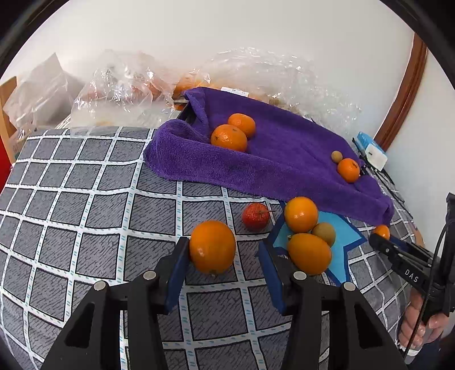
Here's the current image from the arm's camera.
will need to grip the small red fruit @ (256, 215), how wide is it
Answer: roughly 2.3 cm
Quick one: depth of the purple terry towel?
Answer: roughly 15.3 cm
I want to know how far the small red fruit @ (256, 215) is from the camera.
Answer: roughly 13.6 cm
